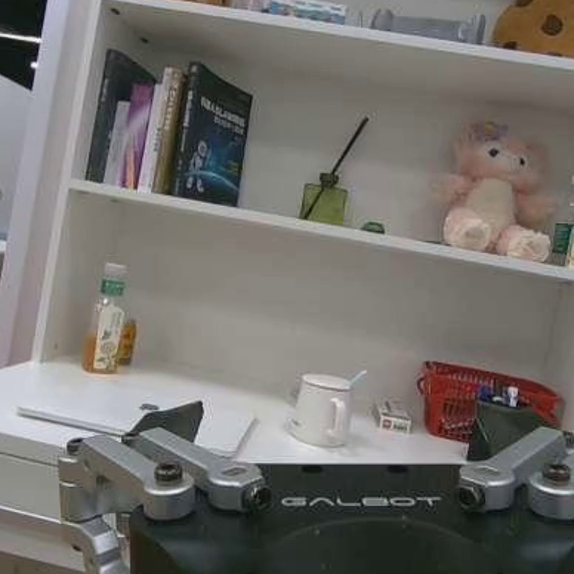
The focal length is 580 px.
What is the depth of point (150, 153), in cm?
104.4
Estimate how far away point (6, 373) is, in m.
0.915
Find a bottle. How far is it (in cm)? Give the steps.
Location: (107, 321)
Endpoints: (97, 372), (117, 265)
Span in pixels = sqrt((117 - 97)**2 + (372 - 265)**2) = 109 px
Real span ~ 19.1 cm
Depth = focal length * real span / span in pixels = 580 * 19.1 / 109 = 101.6 cm
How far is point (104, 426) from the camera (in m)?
0.743
